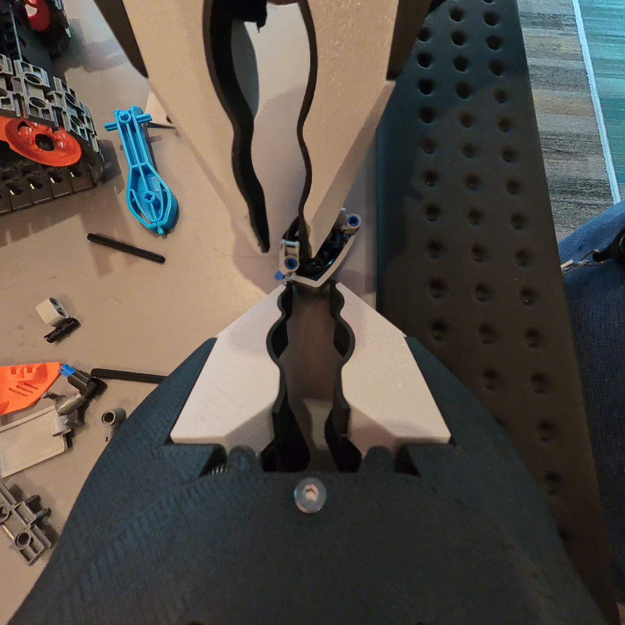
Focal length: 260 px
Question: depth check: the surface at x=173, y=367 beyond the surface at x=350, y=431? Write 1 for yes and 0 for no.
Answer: 1

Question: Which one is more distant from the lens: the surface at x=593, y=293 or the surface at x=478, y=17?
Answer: surface at x=478, y=17

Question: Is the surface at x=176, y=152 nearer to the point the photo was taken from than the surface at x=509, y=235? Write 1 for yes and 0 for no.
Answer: 0

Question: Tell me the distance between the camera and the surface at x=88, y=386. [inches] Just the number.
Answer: 5.3

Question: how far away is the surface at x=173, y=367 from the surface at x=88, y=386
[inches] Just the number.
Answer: 1.6

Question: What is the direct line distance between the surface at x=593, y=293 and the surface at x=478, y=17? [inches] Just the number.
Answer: 7.7

